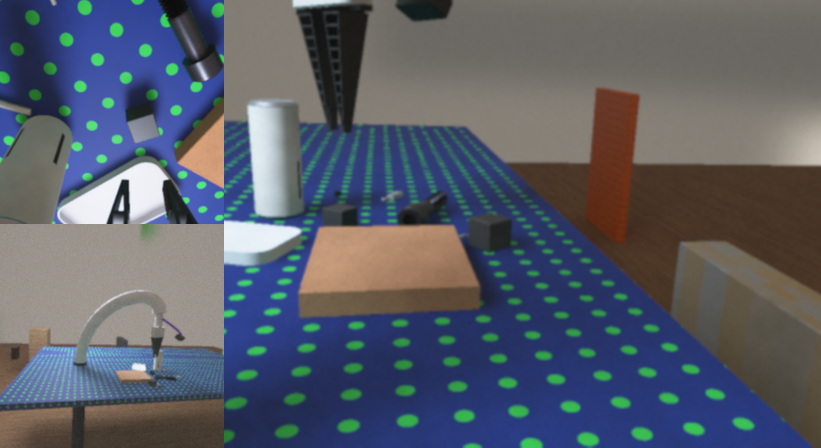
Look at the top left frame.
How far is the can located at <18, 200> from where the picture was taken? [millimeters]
167
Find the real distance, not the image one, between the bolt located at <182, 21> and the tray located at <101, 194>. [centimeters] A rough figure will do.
22
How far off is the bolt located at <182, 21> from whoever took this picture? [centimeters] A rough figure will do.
20
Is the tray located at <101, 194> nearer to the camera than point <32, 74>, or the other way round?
point <32, 74>
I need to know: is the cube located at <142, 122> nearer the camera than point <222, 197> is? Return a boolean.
true
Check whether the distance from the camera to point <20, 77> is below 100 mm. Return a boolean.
false
